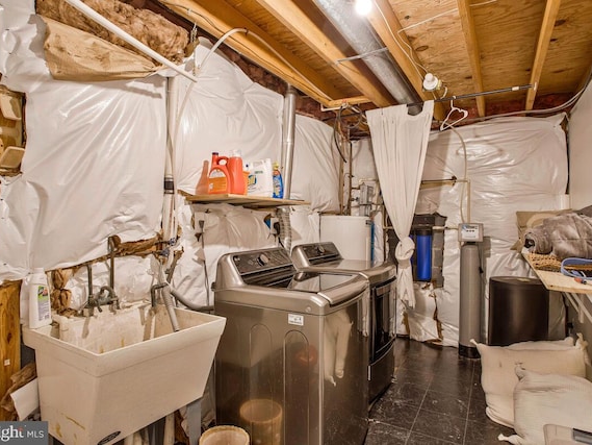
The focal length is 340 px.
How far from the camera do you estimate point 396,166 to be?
3.03 metres

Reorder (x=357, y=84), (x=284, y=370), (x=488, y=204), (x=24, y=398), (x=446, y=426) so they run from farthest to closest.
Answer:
(x=488, y=204), (x=357, y=84), (x=446, y=426), (x=284, y=370), (x=24, y=398)

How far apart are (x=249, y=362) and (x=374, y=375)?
3.36ft

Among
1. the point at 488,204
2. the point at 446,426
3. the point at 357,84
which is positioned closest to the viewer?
the point at 446,426

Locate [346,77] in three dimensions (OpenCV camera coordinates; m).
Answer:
(0.37, -1.04, 2.40)

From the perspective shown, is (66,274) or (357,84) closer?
(66,274)

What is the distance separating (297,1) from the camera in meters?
1.91

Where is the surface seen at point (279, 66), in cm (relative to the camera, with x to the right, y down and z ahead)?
(-11, -110, 238)

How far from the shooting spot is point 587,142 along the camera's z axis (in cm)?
237

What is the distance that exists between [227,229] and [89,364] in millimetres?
1229

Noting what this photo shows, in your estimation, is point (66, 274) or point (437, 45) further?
point (437, 45)

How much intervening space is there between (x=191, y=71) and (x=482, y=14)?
1.73m

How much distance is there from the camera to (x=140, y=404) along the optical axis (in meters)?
1.26

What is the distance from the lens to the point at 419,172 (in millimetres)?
2945

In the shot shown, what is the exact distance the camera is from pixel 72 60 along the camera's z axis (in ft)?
4.48

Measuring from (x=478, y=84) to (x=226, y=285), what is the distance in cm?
241

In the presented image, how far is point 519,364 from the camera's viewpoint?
2.28m

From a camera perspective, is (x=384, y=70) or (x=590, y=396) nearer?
(x=590, y=396)

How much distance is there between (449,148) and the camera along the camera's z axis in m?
3.54

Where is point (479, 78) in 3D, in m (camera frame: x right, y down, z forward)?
(1.39, -1.09, 2.51)

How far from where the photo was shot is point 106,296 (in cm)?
154

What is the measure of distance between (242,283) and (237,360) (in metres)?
0.40

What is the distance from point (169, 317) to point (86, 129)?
3.01ft
